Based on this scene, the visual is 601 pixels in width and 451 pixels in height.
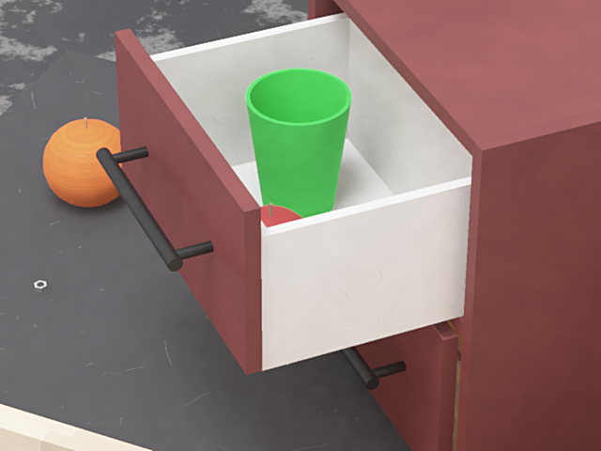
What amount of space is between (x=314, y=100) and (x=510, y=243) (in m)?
0.22

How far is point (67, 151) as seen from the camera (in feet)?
6.42

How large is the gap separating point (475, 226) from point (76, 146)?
52.3cm

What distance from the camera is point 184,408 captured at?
178.2 cm

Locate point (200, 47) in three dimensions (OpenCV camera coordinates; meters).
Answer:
(-0.074, -0.131, 1.685)

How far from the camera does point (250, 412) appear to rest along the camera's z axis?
5.834 feet

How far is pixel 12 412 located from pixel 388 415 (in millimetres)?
361

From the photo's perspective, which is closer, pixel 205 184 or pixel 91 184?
pixel 205 184

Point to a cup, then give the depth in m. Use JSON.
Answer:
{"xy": [299, 137], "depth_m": 1.637}

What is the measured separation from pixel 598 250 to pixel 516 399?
0.13 meters

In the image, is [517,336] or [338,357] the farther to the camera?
[338,357]

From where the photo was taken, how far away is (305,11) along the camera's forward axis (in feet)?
12.21

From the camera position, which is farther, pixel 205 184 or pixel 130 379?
pixel 130 379

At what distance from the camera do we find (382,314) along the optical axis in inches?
62.02

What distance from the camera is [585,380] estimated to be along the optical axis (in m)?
1.67

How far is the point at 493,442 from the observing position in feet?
5.45

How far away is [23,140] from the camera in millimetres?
2086

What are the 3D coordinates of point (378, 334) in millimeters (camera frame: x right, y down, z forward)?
(54, 75, 1584)
